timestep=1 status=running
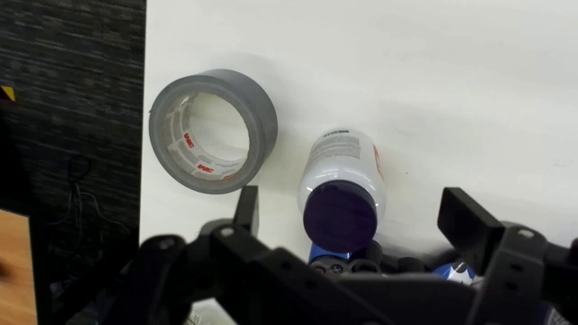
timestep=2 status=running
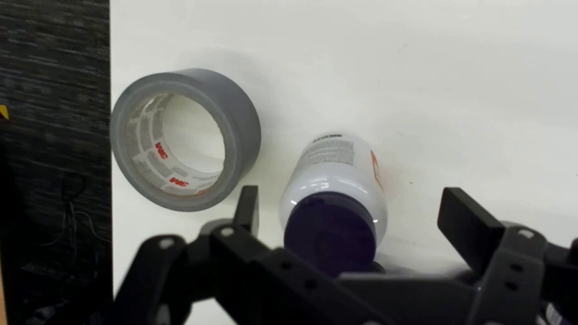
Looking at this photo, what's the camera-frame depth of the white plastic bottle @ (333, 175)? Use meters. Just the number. 0.178
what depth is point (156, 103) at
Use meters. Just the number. 0.256
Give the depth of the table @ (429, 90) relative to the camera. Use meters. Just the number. 0.240
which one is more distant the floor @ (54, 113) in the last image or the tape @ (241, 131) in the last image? floor
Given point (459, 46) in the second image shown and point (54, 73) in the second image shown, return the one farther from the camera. point (54, 73) in the second image shown
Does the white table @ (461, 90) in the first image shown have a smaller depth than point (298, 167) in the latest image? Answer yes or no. no
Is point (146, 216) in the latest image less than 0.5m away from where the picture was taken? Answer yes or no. yes
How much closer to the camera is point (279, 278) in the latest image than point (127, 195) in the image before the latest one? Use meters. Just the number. 1.222
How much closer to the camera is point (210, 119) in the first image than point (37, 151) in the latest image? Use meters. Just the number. 0.938
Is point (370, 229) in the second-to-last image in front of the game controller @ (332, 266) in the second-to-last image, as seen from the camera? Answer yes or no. yes
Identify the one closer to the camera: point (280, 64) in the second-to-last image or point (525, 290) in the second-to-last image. point (525, 290) in the second-to-last image
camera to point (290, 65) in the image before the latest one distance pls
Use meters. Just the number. 0.291
